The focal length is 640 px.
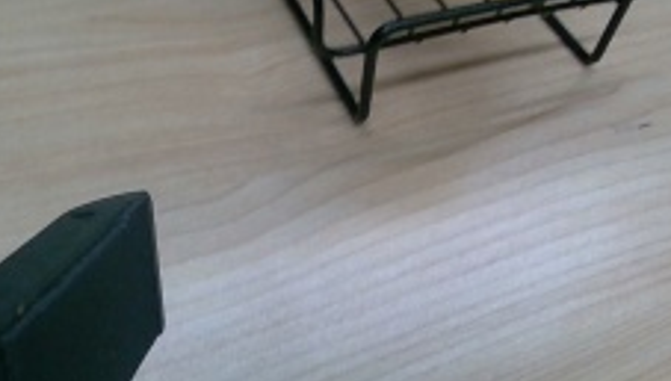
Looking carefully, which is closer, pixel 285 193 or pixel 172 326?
pixel 172 326

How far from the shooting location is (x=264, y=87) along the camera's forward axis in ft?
0.78

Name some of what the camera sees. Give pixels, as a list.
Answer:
- wire rack (362, 54)

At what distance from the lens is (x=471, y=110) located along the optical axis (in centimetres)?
24.1

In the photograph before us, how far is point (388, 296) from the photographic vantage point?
0.631 feet

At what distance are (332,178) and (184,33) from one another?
8.9 cm

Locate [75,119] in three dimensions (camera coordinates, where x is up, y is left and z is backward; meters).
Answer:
(0.024, 0.088, -0.221)

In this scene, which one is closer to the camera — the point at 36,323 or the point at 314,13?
the point at 36,323

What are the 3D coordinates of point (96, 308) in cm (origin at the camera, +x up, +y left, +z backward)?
(-1.4, 2.9, -7.9)

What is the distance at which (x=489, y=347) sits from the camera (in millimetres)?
185

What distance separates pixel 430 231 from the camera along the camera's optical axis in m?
0.21

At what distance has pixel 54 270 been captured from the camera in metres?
0.07

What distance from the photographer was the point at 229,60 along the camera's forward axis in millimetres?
246

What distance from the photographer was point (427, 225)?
20.8 centimetres

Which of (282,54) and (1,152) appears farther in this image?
(282,54)

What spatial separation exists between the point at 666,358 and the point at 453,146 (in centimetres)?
9.7

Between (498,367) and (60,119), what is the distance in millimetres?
163

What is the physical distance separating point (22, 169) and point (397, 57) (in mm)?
141
